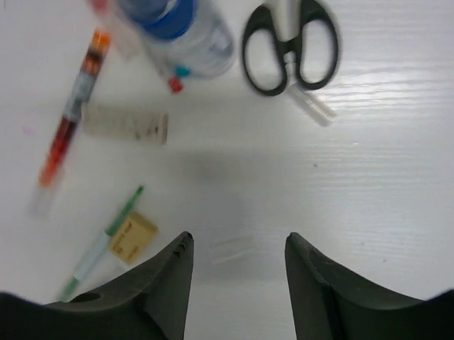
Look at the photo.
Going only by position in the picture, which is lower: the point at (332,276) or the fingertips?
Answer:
The point at (332,276)
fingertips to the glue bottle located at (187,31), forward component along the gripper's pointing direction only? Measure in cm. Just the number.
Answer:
3.1
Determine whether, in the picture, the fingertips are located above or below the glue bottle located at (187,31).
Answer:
Below
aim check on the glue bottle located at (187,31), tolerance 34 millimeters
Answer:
No
